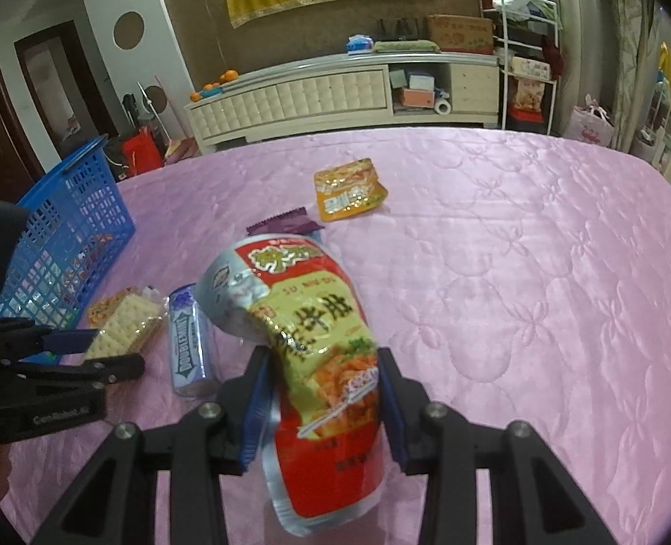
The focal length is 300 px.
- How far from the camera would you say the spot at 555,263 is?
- 17.1 cm.
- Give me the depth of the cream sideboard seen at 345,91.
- 127.5 cm.
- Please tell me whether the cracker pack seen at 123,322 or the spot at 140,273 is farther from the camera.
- The spot at 140,273.
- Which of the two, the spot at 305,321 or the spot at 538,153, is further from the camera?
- The spot at 538,153.
